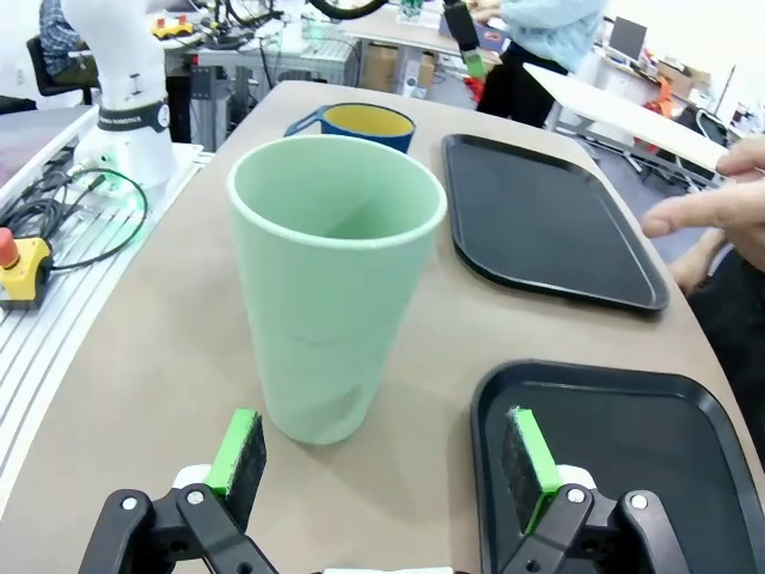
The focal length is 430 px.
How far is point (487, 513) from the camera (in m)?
0.221
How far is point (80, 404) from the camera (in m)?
0.236
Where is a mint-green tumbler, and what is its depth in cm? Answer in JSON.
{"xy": [336, 299], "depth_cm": 15.7}
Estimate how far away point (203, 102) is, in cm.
163.0
